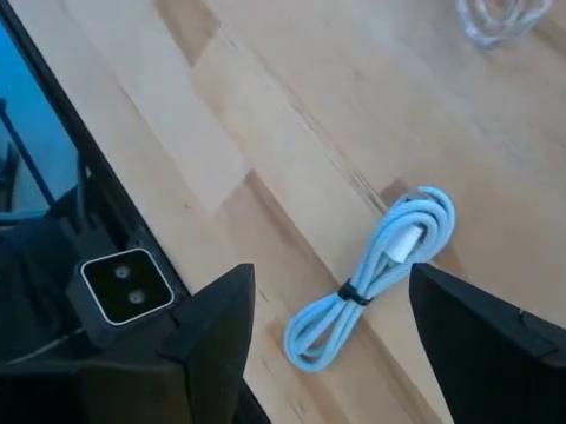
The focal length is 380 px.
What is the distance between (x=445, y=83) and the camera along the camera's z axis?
0.488ft

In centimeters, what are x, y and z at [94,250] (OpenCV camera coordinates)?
(-11.3, 2.3, 23.5)

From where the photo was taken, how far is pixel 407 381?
17.6 cm

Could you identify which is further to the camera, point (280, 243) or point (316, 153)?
point (280, 243)

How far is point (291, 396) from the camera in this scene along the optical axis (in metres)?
0.218

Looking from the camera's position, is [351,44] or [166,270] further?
[166,270]

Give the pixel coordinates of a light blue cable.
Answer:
[372,283]

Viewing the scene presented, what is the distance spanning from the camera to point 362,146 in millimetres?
173

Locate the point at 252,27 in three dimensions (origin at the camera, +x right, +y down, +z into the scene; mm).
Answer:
(-15, -96, 198)

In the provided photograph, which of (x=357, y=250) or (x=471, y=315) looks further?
(x=357, y=250)

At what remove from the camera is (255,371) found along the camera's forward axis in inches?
9.16

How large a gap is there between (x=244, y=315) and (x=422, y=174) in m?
0.104

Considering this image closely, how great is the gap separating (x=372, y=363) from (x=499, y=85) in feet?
0.447

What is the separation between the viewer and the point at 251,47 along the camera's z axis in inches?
7.90

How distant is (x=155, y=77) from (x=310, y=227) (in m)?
0.145

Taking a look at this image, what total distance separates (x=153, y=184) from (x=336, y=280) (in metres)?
0.145

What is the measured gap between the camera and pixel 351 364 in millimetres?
192

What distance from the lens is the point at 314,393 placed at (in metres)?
0.209
